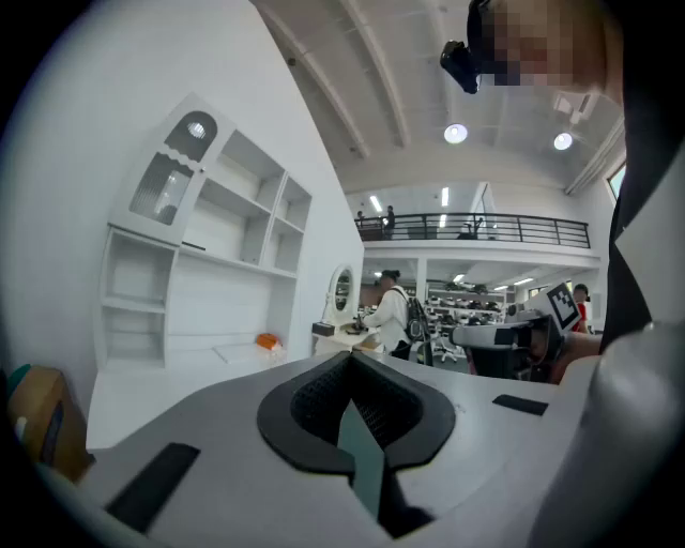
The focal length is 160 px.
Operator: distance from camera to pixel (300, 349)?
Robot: 144 cm.
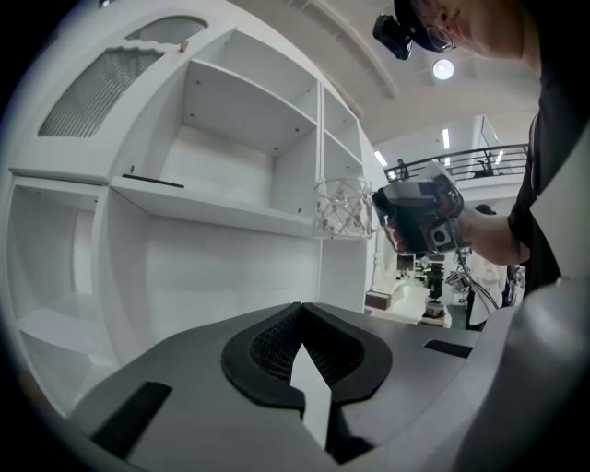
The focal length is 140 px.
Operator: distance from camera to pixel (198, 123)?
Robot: 32 cm.
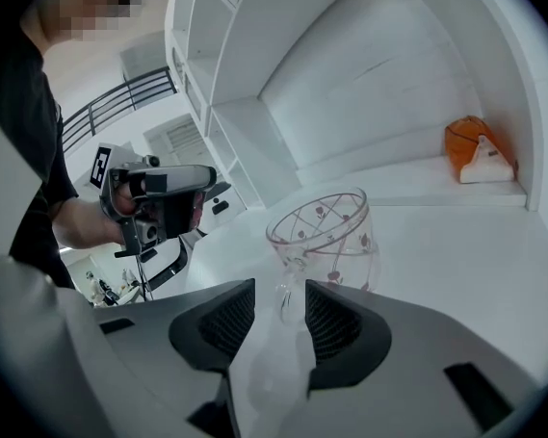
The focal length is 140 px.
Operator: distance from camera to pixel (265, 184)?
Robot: 62 cm.
